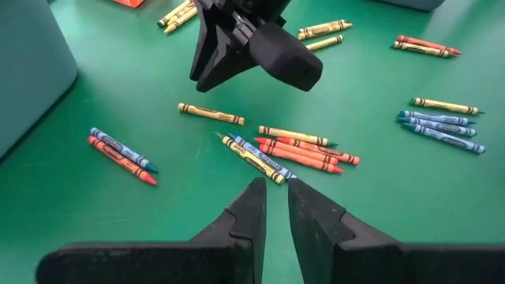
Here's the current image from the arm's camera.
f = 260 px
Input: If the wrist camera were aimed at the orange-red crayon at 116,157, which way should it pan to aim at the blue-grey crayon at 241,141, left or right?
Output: Right.
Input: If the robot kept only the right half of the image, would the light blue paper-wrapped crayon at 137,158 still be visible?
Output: No.
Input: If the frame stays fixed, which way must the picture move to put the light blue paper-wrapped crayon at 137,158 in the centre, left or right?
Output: Right.
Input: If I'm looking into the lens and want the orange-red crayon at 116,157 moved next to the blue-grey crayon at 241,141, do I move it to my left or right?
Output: Left.
